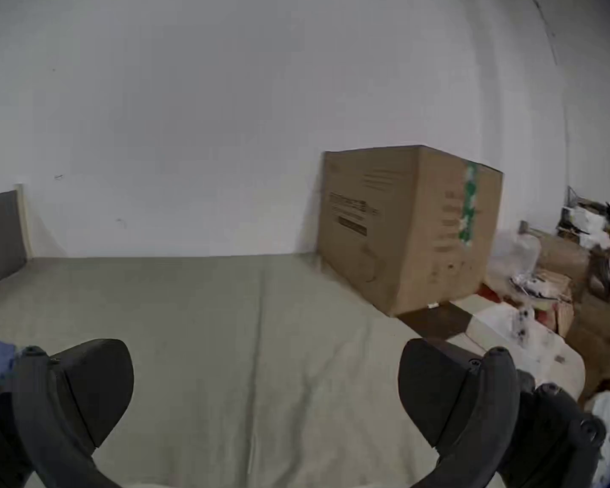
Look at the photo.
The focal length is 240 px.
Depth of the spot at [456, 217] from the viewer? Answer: approx. 66.8cm
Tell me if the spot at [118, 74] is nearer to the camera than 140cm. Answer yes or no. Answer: yes
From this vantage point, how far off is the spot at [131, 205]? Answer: approx. 84.1cm
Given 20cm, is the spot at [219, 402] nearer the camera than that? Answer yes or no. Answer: no
